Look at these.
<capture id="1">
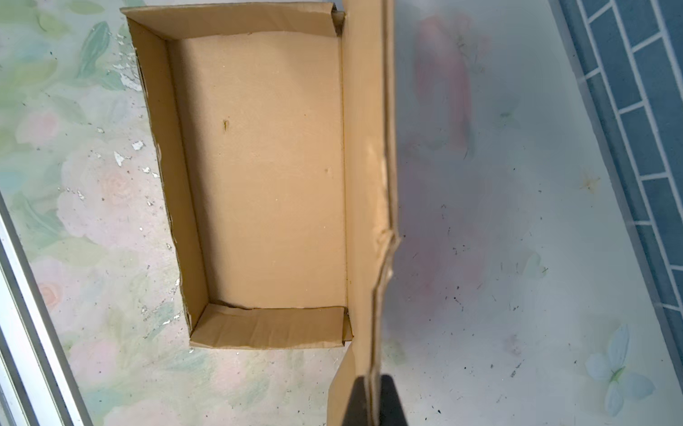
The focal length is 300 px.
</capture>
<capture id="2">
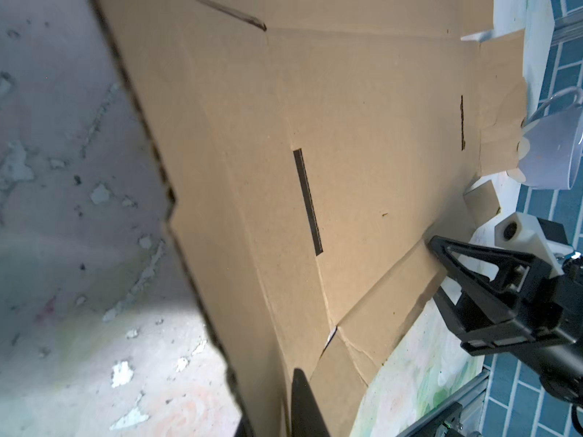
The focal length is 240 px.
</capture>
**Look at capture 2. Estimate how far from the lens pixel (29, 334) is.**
~9 centimetres

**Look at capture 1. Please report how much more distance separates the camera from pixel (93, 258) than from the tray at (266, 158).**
~6 centimetres

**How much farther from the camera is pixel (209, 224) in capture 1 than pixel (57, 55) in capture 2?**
24 centimetres

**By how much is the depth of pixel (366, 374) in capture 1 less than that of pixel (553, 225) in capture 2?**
20 centimetres

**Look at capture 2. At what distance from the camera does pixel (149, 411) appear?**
~12 centimetres

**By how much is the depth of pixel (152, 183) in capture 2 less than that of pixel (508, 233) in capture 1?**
28 centimetres

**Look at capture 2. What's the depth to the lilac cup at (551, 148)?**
~41 centimetres

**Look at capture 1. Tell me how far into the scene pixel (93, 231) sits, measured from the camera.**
~37 centimetres

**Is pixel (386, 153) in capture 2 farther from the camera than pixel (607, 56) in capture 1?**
no

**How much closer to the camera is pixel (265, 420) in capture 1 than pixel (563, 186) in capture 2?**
6 centimetres

